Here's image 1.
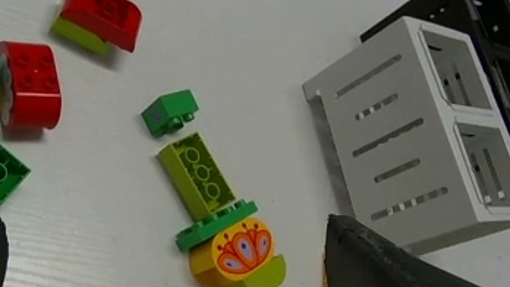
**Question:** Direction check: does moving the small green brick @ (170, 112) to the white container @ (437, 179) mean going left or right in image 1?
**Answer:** right

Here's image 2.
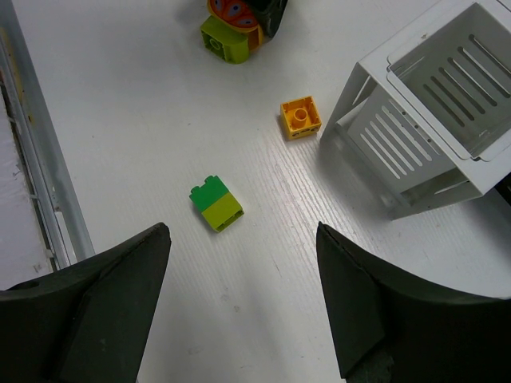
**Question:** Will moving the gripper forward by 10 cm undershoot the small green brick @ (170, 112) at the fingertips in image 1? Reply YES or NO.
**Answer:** YES

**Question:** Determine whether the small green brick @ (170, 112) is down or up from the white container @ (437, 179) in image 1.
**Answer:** up

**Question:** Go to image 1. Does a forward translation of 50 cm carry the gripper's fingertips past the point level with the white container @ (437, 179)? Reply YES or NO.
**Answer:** YES

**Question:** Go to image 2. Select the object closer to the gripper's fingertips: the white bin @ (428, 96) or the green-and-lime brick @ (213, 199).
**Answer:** the green-and-lime brick

